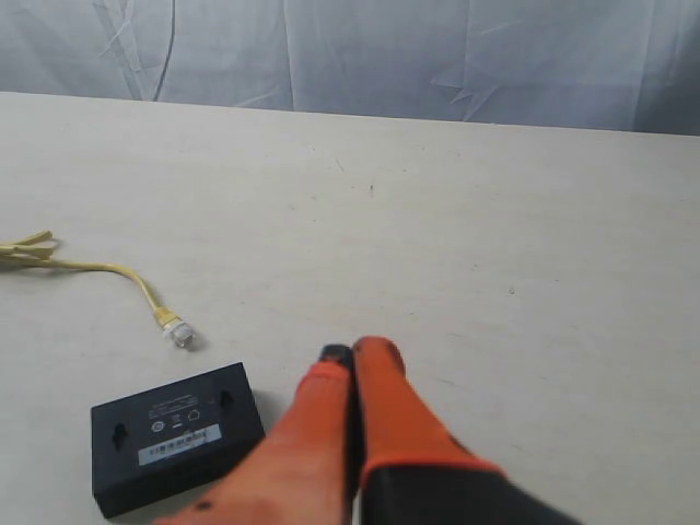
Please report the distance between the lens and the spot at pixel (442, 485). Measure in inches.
2.6
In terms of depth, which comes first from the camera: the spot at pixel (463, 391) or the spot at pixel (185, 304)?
spot at pixel (463, 391)
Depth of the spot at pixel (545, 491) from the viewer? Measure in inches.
10.9
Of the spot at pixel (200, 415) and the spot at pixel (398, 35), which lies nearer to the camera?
spot at pixel (200, 415)
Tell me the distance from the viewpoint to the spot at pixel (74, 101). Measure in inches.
29.7
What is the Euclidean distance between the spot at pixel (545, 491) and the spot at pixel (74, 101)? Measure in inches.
29.5
